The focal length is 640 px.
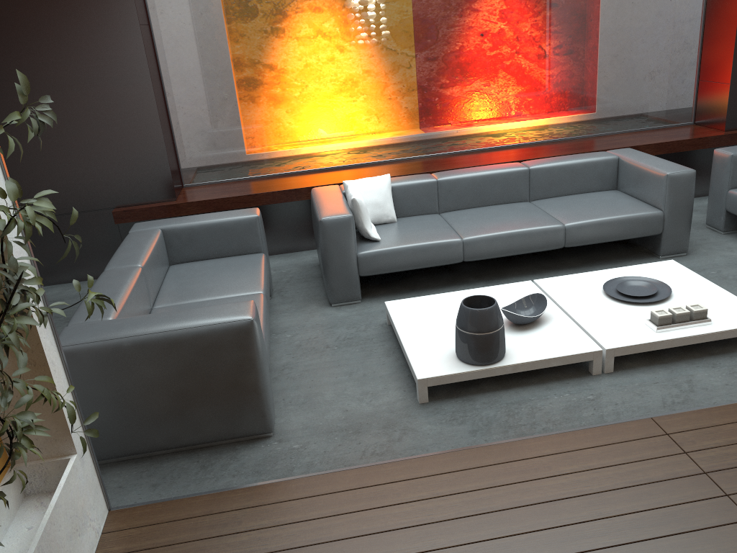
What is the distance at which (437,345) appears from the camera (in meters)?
3.57

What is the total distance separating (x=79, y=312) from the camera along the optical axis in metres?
3.15

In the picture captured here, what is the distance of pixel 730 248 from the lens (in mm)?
4870

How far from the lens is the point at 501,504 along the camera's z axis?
258 centimetres

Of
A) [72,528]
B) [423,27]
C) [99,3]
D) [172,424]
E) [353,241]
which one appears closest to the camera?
[72,528]

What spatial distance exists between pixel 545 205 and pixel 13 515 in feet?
13.3

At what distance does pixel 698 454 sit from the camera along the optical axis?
2.75m

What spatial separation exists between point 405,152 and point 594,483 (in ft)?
13.0

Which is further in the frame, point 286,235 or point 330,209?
point 286,235

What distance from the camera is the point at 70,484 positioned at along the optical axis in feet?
7.89

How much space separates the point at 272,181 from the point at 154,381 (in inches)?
122

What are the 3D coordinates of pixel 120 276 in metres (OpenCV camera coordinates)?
(-1.39, 0.00, 3.57)

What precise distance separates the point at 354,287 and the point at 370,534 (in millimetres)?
2202

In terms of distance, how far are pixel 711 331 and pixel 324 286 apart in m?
2.44

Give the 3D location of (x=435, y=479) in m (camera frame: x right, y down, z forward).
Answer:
(0.29, 0.88, 2.76)

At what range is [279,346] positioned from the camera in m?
4.06

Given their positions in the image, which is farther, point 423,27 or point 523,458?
point 423,27

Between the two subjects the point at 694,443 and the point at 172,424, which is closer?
the point at 694,443

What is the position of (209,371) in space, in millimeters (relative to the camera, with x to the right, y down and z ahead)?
(-735, 438, 2957)

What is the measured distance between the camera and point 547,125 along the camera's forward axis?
6.11 metres

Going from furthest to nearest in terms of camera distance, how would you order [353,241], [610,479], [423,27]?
1. [423,27]
2. [353,241]
3. [610,479]

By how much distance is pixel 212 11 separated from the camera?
5.33 meters

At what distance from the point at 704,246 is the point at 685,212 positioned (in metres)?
0.47
